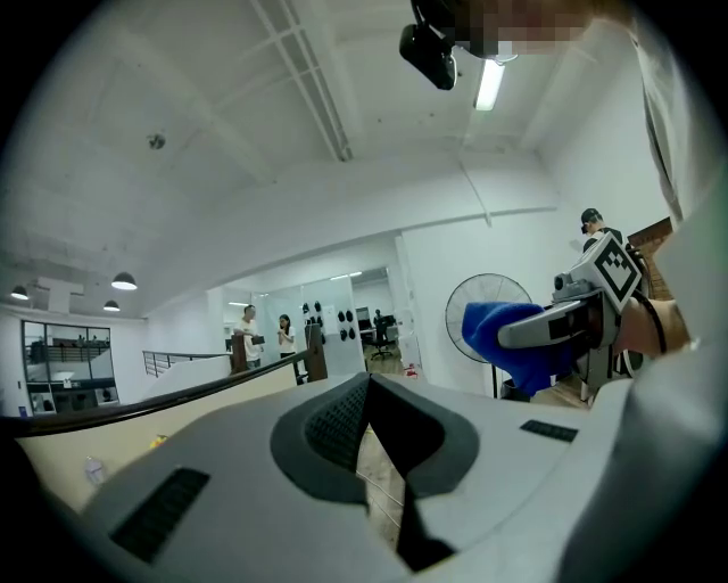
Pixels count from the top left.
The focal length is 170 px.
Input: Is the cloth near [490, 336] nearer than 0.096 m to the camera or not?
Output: No
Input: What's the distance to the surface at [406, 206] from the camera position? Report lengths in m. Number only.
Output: 1.814
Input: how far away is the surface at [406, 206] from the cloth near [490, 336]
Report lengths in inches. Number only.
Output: 77.5
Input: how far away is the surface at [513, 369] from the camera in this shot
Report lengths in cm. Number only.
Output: 13.5
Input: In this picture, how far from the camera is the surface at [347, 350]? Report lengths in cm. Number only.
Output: 377.8
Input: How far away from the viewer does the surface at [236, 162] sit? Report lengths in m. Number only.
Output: 1.657
